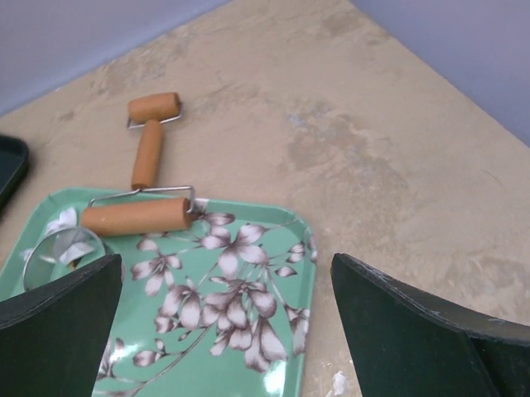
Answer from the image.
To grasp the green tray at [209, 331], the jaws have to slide left.
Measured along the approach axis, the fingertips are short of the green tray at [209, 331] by 0.05 m.
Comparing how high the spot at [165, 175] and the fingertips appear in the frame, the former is higher.
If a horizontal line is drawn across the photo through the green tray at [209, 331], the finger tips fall above it.
